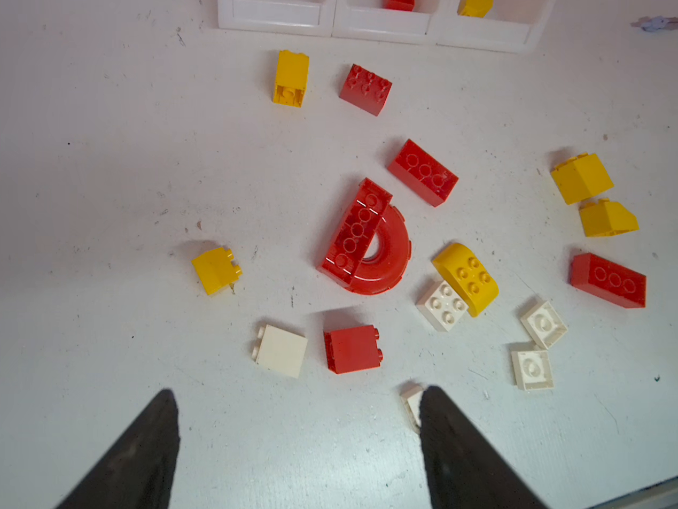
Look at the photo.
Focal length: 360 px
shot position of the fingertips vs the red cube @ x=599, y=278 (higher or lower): lower
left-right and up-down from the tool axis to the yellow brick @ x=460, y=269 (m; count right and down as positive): (0.159, 0.113)
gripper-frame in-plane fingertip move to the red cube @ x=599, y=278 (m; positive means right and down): (0.303, 0.129)
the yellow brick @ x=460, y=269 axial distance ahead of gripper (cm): 21.7
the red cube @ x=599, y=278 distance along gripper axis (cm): 22.5
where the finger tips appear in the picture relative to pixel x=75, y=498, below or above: above
